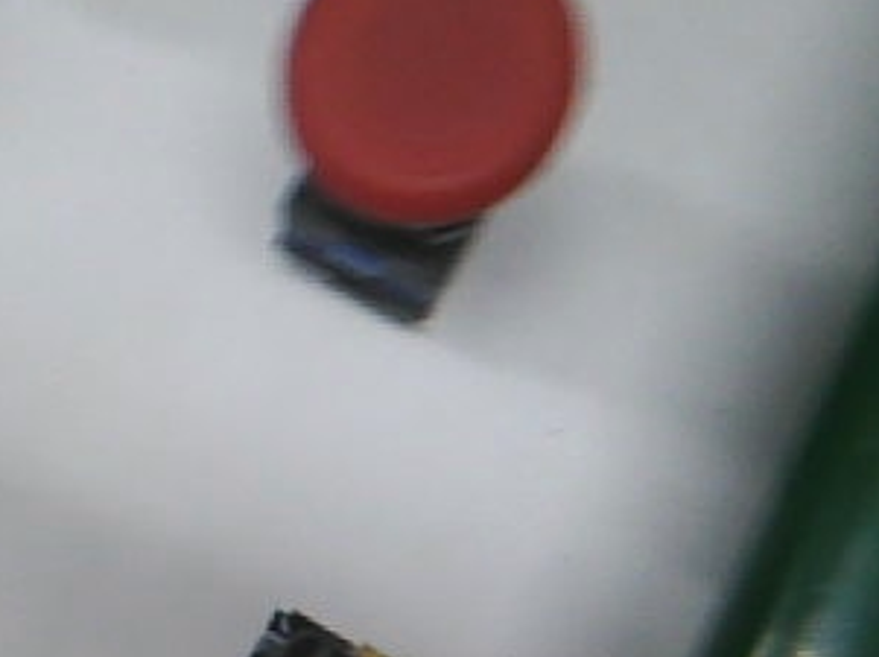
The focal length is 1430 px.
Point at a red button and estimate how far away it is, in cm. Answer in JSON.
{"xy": [430, 65], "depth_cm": 18.0}
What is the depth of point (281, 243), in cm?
24.5
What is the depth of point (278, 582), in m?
0.252
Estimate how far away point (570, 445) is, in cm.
25.0
